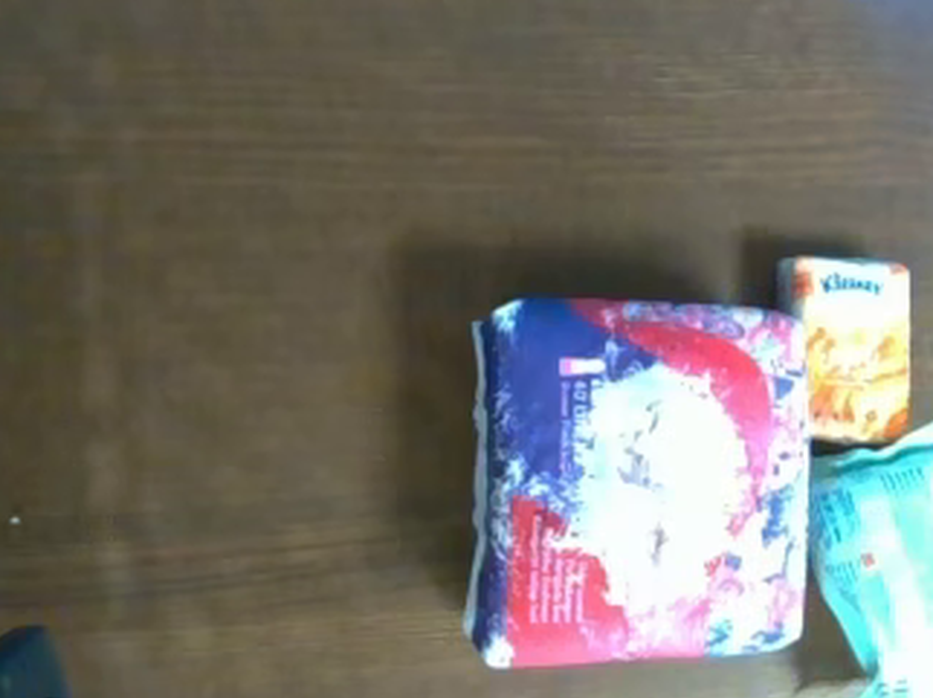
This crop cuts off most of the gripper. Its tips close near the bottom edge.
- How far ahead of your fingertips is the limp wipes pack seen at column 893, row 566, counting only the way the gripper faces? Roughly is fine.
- 22cm
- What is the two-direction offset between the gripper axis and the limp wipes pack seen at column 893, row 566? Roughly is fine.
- 14cm right and 17cm down
